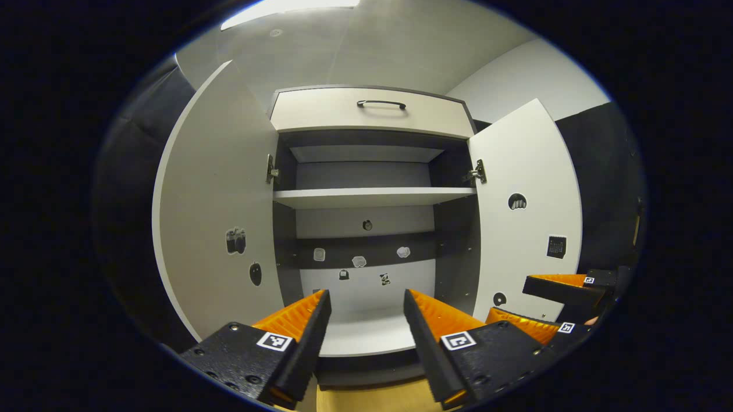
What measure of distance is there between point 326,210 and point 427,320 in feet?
1.47

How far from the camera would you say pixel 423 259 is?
1.691 ft

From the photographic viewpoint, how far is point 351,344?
355 mm

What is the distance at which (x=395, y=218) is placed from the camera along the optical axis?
1.741ft

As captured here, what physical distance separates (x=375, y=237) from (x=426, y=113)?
391 millimetres

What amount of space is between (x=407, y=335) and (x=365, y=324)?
13.6cm

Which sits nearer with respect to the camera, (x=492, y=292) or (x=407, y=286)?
(x=492, y=292)

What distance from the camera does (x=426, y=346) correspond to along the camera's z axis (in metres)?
0.06

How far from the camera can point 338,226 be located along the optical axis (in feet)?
1.66

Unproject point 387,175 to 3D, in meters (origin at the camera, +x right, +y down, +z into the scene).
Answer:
(0.063, -0.107, 0.555)

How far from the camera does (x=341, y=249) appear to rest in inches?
19.52

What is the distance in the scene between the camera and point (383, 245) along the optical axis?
51.1 centimetres

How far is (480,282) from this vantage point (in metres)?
0.30

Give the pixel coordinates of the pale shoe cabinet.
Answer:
(367, 199)

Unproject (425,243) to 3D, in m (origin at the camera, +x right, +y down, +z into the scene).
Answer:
(0.176, 0.127, 0.524)

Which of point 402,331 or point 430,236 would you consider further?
point 430,236

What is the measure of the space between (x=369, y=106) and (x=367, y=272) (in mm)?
475

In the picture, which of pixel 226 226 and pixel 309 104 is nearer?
pixel 226 226
